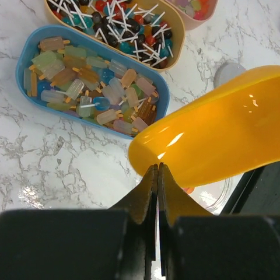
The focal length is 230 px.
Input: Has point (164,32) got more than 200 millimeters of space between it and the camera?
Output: yes
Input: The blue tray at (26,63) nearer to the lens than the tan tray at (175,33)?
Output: yes
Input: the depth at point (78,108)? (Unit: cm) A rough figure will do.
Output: I'd say 31 centimeters.
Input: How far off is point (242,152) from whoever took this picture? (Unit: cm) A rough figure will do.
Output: That's 15 centimeters.
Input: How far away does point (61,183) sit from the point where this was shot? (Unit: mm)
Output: Depth: 321 millimeters.
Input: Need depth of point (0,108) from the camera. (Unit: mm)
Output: That's 295 millimeters.
